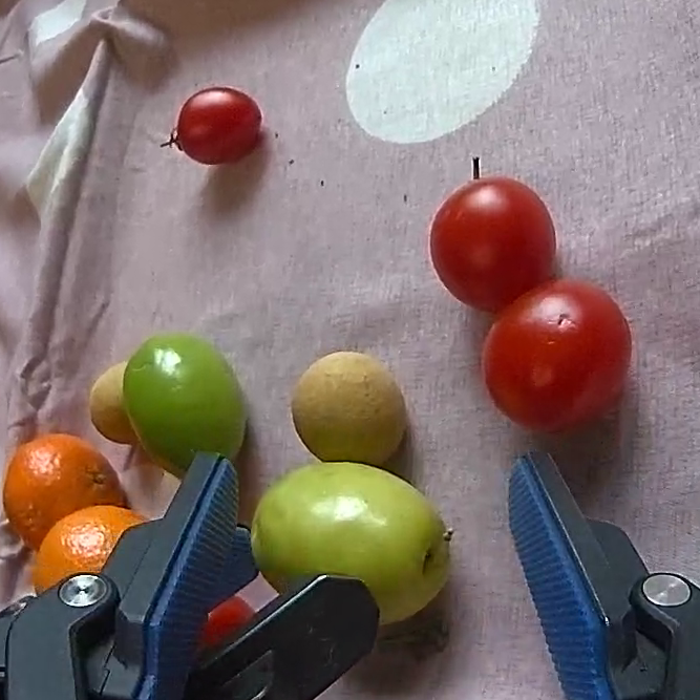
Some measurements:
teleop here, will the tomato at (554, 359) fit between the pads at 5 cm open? Yes.
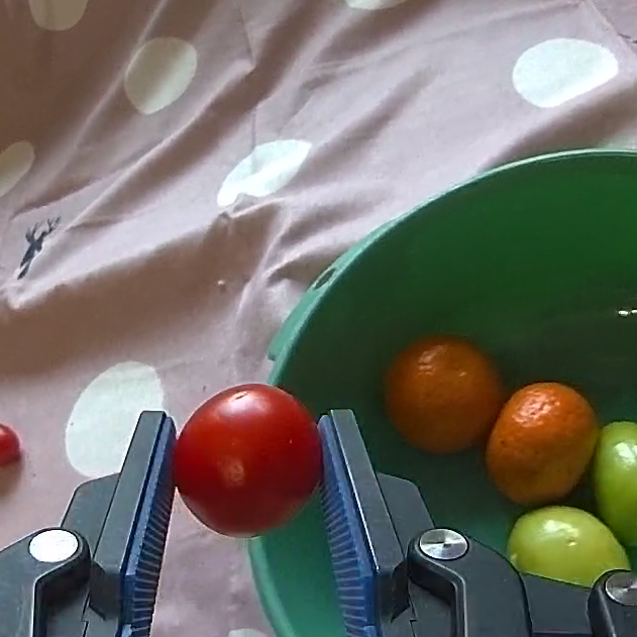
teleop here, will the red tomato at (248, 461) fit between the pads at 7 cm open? Yes.
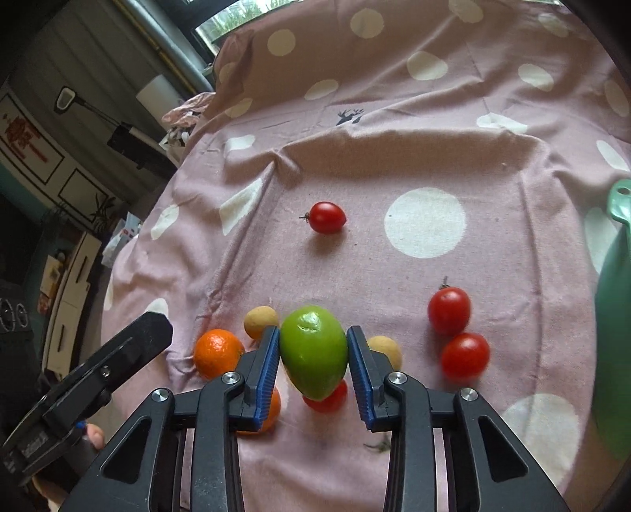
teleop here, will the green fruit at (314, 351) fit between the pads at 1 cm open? No.
